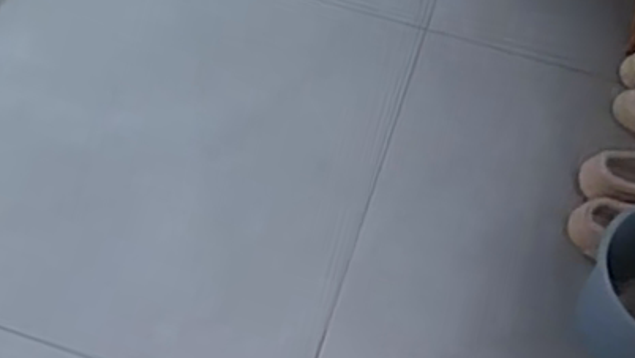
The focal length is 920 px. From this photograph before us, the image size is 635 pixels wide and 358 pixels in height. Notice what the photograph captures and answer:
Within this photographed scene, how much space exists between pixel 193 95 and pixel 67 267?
42.0cm

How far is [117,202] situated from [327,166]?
38.8 centimetres

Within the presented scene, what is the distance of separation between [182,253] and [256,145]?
0.841 feet

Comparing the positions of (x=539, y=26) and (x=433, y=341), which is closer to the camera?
(x=433, y=341)

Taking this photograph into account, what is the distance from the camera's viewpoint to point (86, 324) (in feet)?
5.040

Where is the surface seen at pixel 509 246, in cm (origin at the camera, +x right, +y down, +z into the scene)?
(32.2, 11.4, 157.0)

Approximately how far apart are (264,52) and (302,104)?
14.8 centimetres

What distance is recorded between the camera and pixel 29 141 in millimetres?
1670

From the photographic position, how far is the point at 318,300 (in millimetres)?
1562

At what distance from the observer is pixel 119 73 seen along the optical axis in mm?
1787

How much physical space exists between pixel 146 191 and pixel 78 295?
225mm

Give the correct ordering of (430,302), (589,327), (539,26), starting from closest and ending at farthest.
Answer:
(589,327), (430,302), (539,26)

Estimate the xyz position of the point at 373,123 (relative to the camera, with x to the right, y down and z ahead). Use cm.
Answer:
(10.5, -10.4, 174.3)

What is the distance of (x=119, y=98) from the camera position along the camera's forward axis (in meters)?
1.765

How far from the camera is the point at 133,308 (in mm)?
1558

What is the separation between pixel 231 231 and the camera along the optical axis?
1.640 metres

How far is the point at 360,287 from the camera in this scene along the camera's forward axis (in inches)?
61.64

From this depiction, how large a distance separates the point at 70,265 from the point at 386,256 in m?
0.544

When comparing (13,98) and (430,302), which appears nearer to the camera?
(430,302)

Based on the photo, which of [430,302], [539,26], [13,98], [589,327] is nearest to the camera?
[589,327]

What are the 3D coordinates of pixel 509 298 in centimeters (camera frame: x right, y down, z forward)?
(31.0, 19.3, 151.4)

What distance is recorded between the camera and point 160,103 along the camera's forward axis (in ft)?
5.798

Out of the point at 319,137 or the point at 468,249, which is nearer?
the point at 468,249
